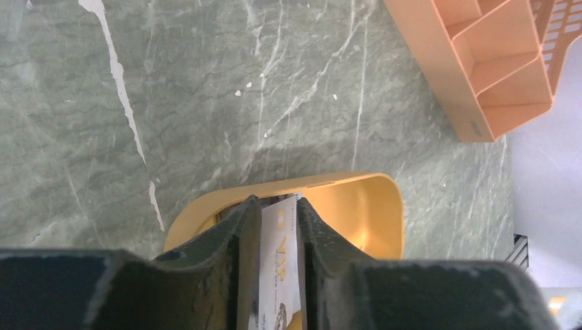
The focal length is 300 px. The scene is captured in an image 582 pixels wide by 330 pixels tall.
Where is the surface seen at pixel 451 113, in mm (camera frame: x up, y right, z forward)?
(67, 203, 372)

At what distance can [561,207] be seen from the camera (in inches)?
21.73

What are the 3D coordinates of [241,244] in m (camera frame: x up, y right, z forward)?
(-0.024, -0.015, 0.093)

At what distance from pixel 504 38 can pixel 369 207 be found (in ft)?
0.791

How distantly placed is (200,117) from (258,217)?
8.6cm

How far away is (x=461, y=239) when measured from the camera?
1.401 feet

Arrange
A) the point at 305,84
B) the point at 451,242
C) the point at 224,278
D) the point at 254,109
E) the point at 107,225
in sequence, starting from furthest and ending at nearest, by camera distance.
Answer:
the point at 451,242
the point at 305,84
the point at 254,109
the point at 107,225
the point at 224,278

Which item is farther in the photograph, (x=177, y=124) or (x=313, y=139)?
(x=313, y=139)

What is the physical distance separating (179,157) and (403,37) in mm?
264

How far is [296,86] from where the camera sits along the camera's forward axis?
0.759 feet

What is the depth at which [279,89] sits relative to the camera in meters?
0.223

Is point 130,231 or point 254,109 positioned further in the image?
point 254,109

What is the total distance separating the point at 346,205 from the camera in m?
0.269

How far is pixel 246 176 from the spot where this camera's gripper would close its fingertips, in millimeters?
66

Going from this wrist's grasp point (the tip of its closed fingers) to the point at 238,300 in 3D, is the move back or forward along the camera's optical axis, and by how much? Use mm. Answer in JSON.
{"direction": "back", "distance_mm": 61}

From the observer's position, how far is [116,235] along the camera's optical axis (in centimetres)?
16.3

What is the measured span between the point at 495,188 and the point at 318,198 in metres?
0.406

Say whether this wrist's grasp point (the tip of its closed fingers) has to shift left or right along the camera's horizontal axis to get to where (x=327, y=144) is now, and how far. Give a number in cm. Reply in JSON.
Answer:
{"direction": "right", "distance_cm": 3.8}

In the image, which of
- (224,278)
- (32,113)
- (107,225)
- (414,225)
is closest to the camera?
(224,278)

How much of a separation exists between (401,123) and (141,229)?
26.9 centimetres

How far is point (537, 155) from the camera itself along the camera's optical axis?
0.559 meters

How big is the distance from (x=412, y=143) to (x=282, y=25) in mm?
200

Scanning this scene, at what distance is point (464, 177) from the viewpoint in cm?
42.2

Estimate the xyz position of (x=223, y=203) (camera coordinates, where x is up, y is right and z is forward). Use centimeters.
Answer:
(-1.9, -3.5, 15.7)

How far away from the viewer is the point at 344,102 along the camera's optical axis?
0.265 metres

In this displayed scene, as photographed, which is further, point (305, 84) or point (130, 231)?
point (305, 84)

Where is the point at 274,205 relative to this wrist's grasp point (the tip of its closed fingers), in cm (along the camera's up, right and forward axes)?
(-0.6, -0.4, 3.1)
